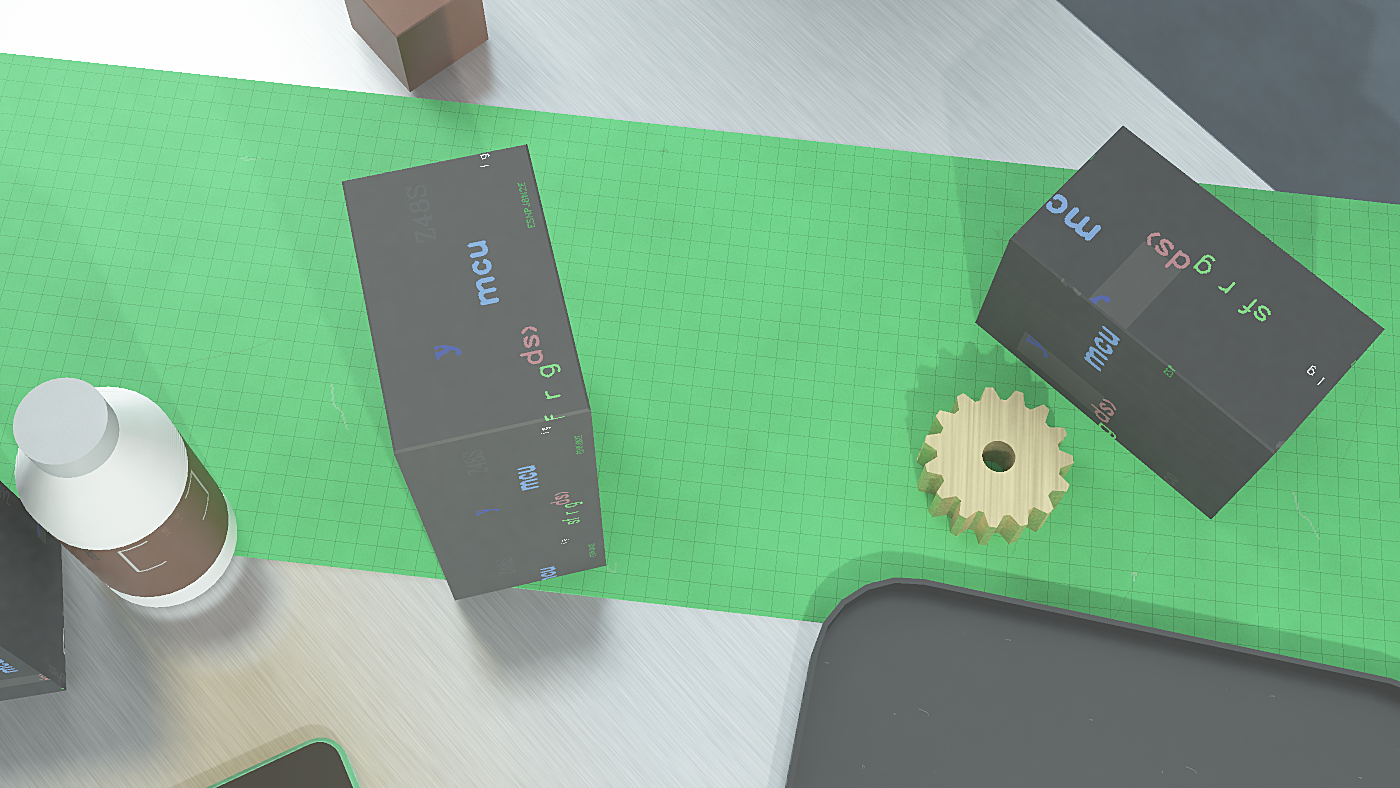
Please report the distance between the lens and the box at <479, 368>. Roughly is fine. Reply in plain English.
I'd estimate 523 millimeters.

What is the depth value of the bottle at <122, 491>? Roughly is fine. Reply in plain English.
It's about 576 millimeters away.

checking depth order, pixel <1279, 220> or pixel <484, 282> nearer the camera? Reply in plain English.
It's pixel <484, 282>.

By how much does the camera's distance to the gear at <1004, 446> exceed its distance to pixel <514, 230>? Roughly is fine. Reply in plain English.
135 millimeters behind.

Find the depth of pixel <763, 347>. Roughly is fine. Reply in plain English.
711 millimeters, roughly.

